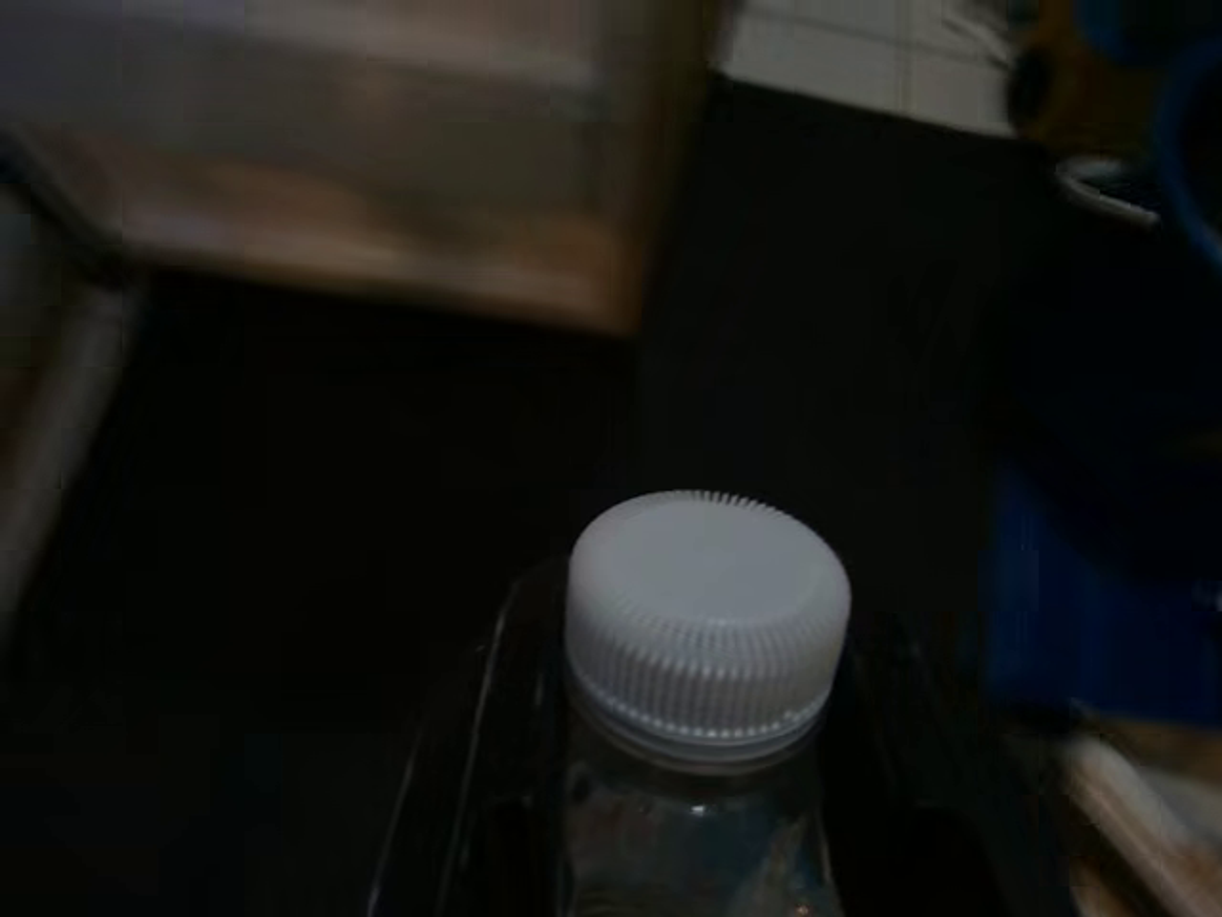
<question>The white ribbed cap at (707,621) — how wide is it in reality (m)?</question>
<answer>0.026 m</answer>
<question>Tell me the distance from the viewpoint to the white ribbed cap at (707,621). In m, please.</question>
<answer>0.067 m</answer>
